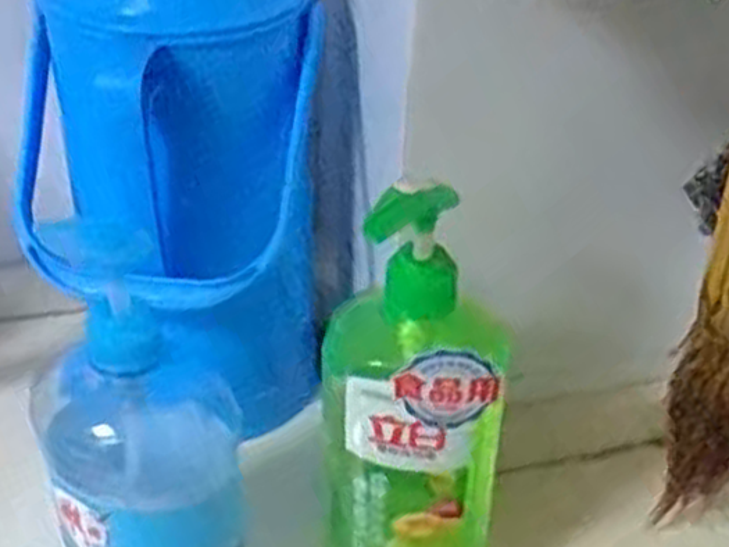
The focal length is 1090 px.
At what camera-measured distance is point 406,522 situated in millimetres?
583

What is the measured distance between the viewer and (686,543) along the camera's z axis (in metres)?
0.660

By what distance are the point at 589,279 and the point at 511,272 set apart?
54 mm

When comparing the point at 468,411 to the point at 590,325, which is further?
the point at 590,325

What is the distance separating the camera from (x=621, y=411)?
745mm

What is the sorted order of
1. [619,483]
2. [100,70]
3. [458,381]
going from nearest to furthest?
[458,381]
[100,70]
[619,483]

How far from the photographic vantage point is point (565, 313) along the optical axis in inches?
28.70

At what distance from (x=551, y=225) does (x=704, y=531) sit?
211 mm

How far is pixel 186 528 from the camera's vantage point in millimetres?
554

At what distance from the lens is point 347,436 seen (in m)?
0.556

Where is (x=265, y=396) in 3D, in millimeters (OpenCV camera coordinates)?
(-69, 86, 762)

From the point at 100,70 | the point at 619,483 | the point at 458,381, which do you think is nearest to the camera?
the point at 458,381

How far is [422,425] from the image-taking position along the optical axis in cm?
54.6

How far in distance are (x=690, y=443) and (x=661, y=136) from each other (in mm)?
196

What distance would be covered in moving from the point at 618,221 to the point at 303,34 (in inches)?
9.29

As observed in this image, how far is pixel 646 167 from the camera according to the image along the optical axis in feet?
2.269

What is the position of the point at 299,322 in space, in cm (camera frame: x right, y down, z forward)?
(-4.4, 3.3, 74.0)

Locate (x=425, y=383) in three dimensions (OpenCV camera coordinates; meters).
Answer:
(0.030, 0.054, 0.530)

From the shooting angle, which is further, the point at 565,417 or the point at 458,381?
the point at 565,417

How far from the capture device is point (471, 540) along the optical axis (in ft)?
1.953

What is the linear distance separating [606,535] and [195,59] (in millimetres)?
380

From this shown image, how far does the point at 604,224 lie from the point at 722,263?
6.92 inches

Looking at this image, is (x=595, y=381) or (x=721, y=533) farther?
(x=595, y=381)
